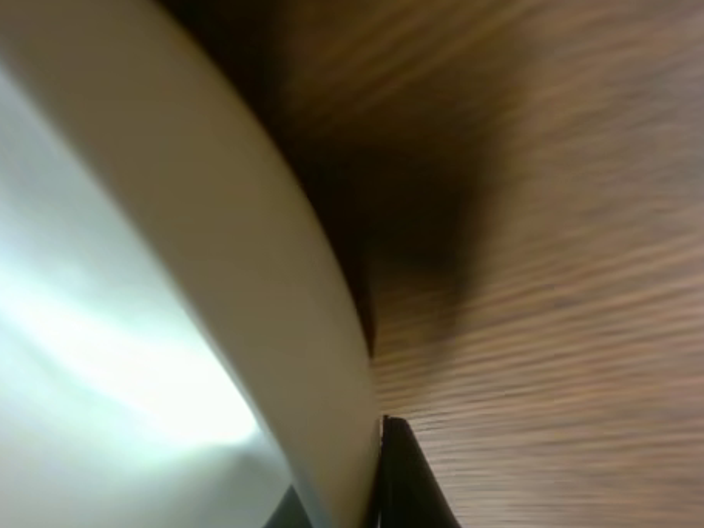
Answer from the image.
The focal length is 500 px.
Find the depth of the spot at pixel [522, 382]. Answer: That's 0.101 m.
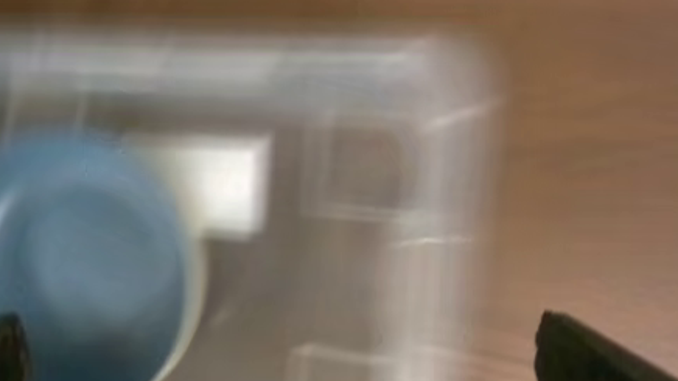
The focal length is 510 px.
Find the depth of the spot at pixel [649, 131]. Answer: That's 0.343 m.
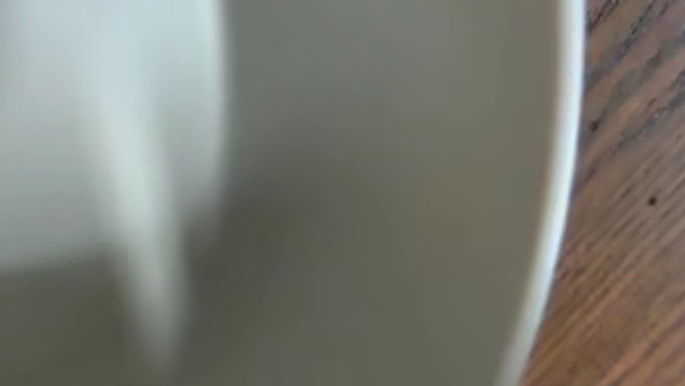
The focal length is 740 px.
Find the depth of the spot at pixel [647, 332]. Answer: That's 0.122 m.
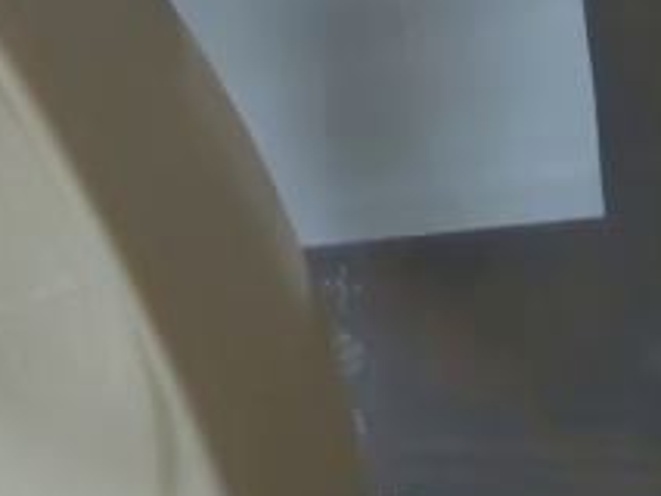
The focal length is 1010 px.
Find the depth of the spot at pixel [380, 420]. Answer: That's 0.225 m.
